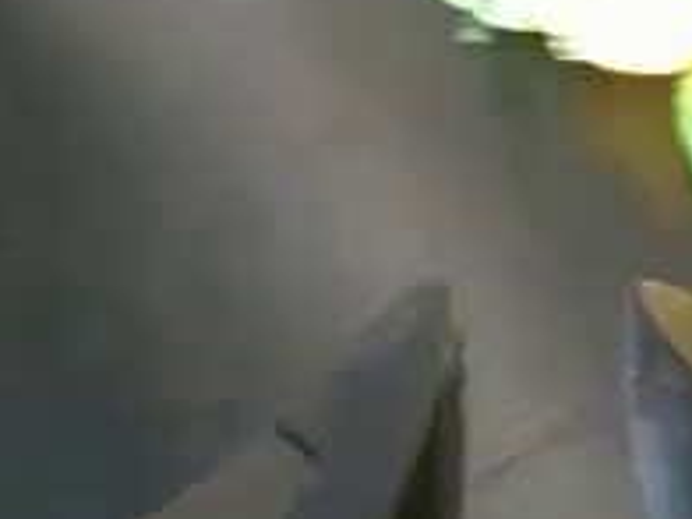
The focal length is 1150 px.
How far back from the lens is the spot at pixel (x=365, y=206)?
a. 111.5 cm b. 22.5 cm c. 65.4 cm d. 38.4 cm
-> b
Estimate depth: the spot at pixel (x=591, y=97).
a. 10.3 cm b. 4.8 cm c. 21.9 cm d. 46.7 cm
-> c
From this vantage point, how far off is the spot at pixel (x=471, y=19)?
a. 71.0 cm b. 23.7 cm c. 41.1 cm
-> b
